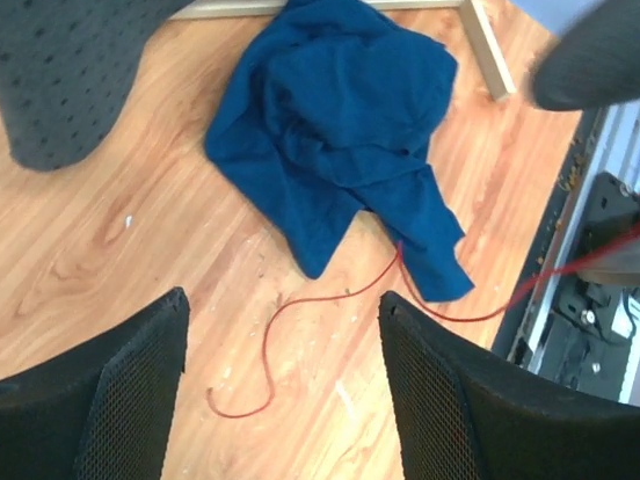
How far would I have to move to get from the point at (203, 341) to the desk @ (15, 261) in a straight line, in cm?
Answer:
About 16.3 cm.
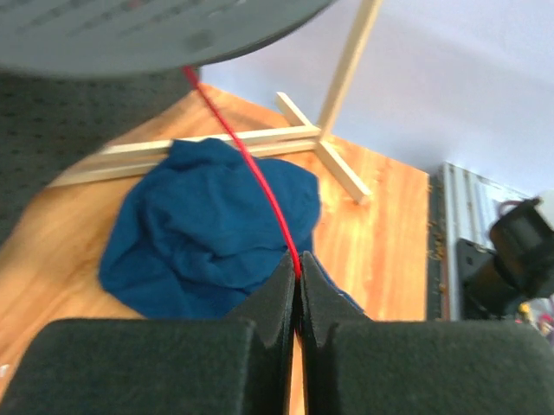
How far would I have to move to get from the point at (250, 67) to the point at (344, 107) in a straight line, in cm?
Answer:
About 18.9 cm.
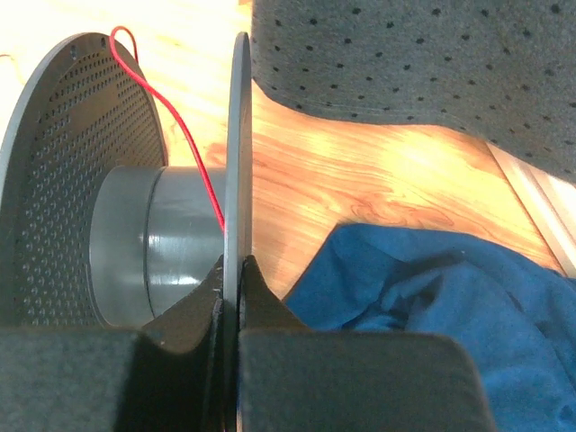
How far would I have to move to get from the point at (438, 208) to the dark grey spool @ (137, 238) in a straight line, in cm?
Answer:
About 25.3 cm.
